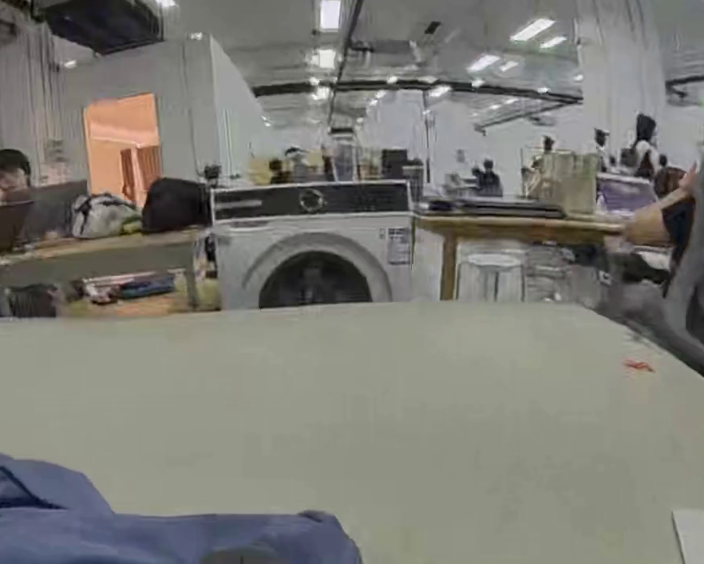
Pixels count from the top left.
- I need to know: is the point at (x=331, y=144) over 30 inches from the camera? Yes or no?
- yes
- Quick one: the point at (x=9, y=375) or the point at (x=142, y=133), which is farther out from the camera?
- the point at (x=142, y=133)
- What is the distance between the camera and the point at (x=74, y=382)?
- 23.8 inches
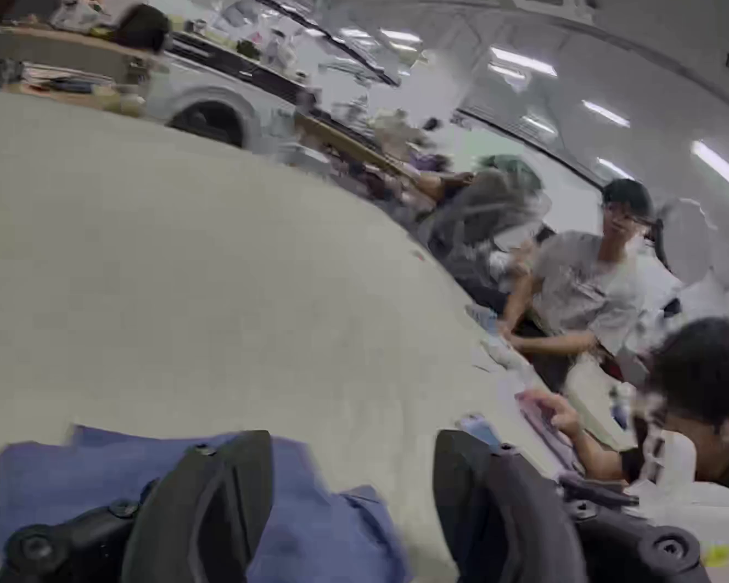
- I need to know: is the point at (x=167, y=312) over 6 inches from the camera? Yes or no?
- yes
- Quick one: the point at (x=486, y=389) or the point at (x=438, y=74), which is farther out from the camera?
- the point at (x=438, y=74)
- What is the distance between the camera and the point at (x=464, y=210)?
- 55.9 inches
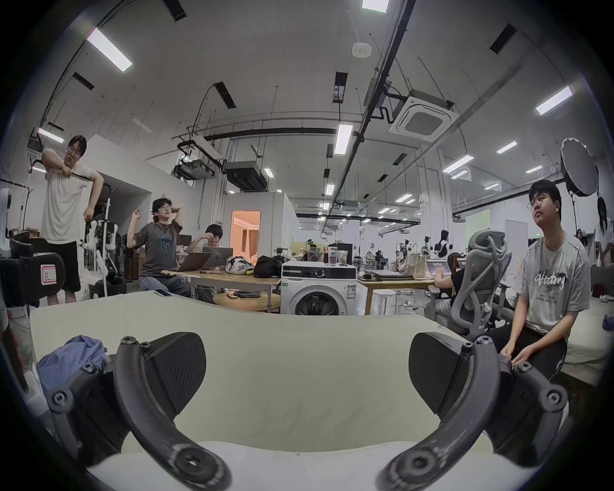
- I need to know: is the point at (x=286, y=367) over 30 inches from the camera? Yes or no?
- no
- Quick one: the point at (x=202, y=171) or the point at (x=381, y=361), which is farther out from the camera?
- the point at (x=202, y=171)
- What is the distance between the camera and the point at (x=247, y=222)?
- 254.5 inches
